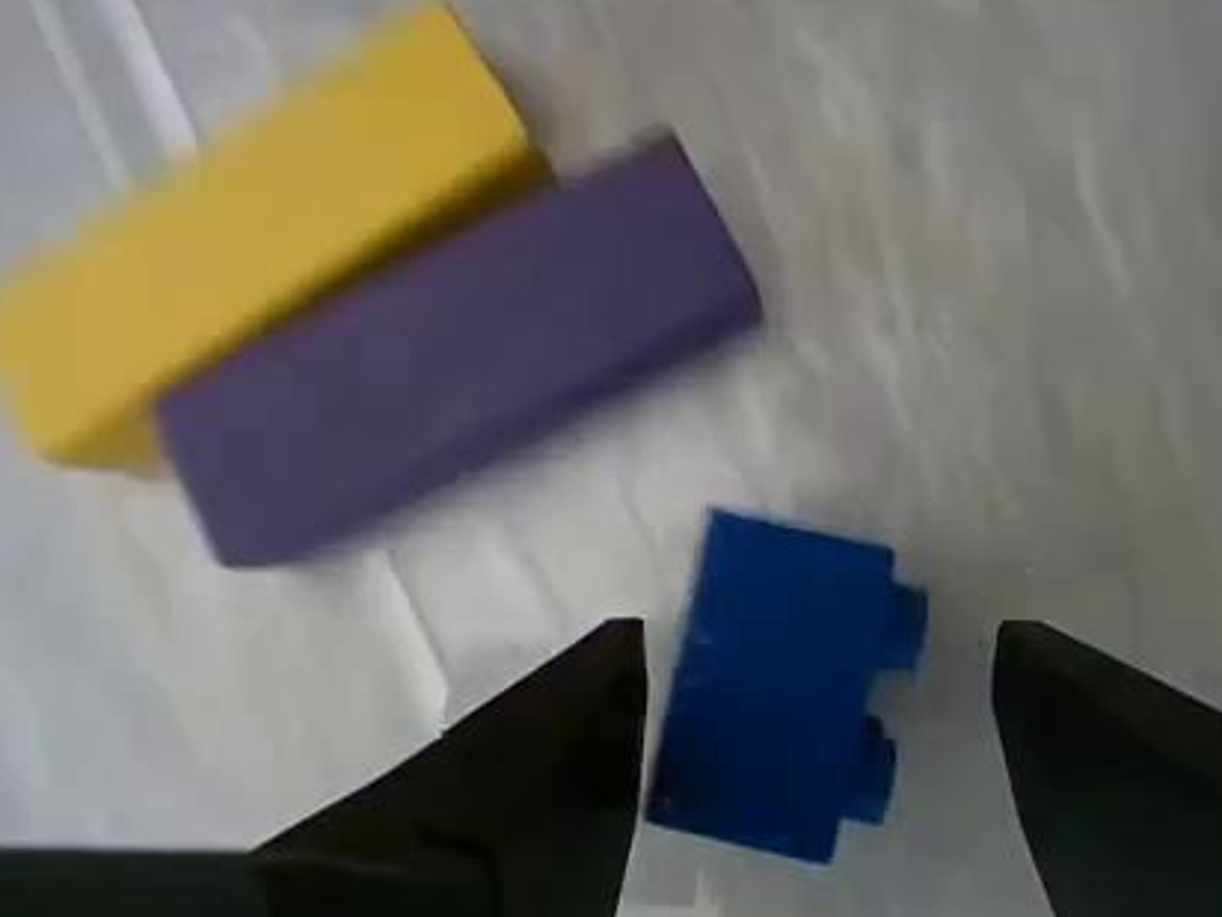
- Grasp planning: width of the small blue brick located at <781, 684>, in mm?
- Around 21 mm across.
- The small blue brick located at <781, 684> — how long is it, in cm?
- 3 cm, roughly.
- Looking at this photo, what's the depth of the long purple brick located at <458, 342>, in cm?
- Somewhere near 12 cm.
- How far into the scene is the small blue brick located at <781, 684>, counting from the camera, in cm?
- Roughly 10 cm.
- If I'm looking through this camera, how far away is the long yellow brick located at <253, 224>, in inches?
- The depth is 5 in.
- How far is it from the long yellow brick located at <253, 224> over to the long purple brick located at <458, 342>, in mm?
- It's about 32 mm.
